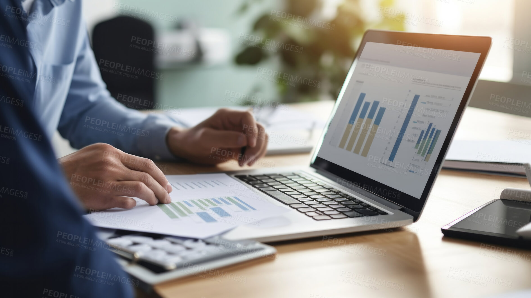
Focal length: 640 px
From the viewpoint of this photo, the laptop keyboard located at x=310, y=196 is 0.82 meters away.
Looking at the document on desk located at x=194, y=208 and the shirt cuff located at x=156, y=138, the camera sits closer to the document on desk.
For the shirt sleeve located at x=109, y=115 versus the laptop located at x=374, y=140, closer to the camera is the laptop.
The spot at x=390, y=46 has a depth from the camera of 0.89 meters.
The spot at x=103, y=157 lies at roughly 0.79 meters from the camera.
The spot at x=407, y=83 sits 0.83 meters from the camera.
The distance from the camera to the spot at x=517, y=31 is 0.89 meters.
